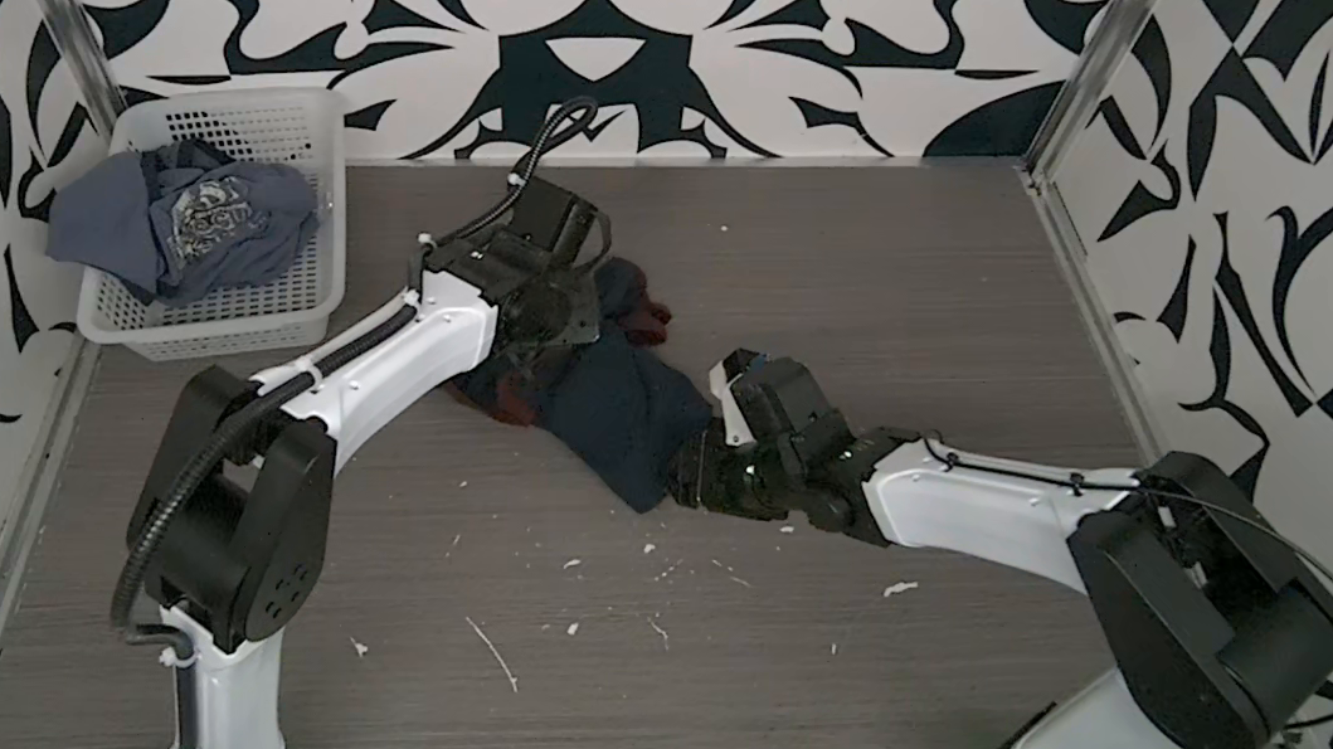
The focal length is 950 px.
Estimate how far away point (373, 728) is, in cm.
82.1
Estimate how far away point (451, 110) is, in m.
1.214
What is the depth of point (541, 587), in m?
0.891
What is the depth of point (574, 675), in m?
0.845
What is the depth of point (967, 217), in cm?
122.5
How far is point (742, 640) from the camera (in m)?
0.862
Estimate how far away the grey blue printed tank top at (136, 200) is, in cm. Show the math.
Endpoints: (63, 170), (210, 231)
Real size: about 16.8 cm
Size in pixels = sqrt((210 - 63)^2 + (231 - 170)^2) = 159 px
Depth = focal length * real size / size in pixels = 950 * 16.8 / 159 = 100.4 cm
